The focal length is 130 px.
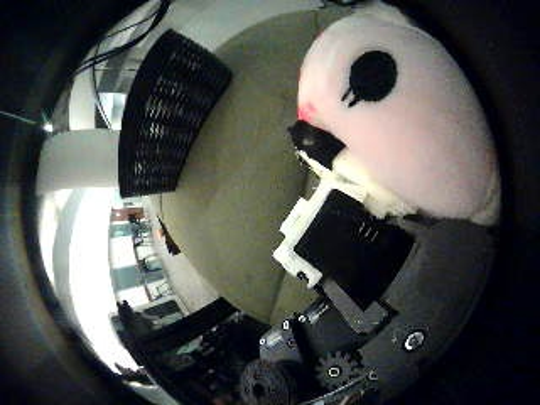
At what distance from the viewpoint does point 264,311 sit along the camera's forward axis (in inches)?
6.46

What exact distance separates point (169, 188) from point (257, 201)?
256 millimetres

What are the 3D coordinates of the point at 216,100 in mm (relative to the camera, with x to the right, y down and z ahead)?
(-86, -169, 173)

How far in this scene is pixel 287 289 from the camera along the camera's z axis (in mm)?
136

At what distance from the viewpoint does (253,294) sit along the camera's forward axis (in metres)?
0.169

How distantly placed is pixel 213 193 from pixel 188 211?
0.390 feet

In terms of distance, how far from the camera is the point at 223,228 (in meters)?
0.189

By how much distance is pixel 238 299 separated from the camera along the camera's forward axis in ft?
0.638

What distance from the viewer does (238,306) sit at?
0.202m

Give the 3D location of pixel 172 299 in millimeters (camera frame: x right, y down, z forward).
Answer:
(-2373, 2519, 2139)

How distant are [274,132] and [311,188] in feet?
0.245

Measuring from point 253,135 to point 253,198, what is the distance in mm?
78

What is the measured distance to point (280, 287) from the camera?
14.2 centimetres

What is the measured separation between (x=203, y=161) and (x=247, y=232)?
5.82 inches

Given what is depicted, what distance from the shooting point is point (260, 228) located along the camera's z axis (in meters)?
0.150

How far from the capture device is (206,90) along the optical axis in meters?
0.145

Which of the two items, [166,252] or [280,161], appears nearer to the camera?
[280,161]

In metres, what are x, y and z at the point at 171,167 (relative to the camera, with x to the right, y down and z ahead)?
(-0.202, -0.067, 0.224)

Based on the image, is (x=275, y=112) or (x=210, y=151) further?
(x=210, y=151)

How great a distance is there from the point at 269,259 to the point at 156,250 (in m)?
5.615

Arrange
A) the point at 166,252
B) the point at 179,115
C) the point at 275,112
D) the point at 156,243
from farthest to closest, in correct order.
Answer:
the point at 156,243
the point at 166,252
the point at 179,115
the point at 275,112

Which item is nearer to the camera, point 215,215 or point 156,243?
point 215,215

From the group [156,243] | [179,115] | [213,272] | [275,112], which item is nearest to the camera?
[275,112]
